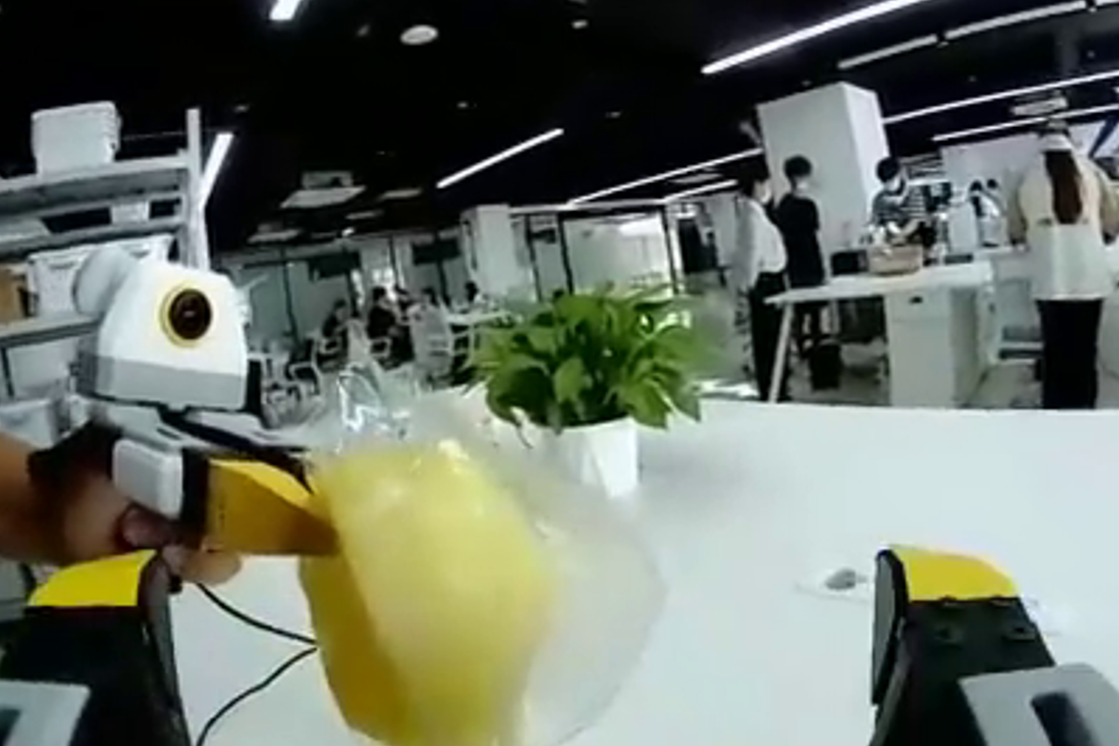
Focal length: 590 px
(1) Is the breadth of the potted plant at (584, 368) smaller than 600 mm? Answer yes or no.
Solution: Yes.
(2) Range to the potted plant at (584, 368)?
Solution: 85.0 cm.
